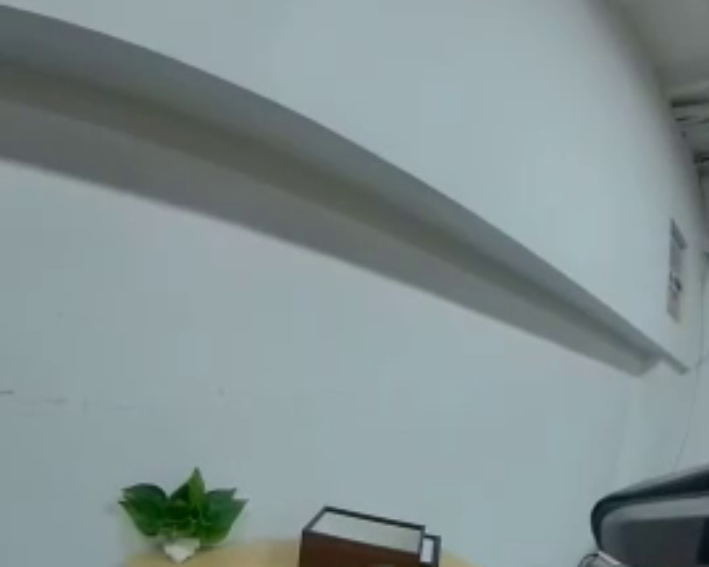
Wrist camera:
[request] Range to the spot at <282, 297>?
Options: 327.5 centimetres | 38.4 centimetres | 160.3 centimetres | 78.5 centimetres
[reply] 78.5 centimetres
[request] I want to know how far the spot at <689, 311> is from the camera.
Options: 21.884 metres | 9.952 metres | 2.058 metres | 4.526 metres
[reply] 2.058 metres
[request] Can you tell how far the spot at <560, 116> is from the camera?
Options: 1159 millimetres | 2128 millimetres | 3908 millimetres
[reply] 1159 millimetres
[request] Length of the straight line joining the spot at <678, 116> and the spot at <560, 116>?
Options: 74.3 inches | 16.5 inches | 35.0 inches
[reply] 74.3 inches
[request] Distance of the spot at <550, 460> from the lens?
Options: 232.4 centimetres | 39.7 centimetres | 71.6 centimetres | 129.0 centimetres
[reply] 129.0 centimetres
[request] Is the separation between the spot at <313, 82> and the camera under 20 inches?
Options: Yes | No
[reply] No
